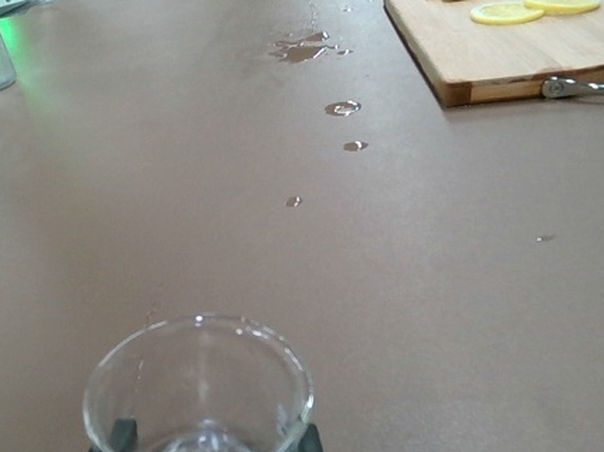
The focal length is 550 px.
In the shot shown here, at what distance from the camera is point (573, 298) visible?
0.214 metres

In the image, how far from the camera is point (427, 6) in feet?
1.783

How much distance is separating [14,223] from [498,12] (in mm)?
415

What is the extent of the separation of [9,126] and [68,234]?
225mm

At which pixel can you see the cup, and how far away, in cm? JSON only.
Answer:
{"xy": [199, 448], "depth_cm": 16.3}

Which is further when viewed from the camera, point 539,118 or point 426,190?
point 539,118

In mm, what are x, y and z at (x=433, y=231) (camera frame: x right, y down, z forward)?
(60, 3, 260)

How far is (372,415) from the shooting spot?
0.576 ft

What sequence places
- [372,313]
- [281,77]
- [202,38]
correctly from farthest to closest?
[202,38], [281,77], [372,313]

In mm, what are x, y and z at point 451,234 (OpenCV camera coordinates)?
(67, 4, 256)

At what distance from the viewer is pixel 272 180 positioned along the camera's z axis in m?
0.318

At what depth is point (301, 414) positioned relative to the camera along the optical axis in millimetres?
159

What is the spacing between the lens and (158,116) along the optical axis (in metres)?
0.428

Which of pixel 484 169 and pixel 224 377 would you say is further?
pixel 484 169

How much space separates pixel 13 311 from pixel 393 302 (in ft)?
0.555

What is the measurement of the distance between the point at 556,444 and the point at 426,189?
15.4 cm

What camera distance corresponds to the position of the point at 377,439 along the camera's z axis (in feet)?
0.552

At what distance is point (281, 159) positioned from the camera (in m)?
0.340
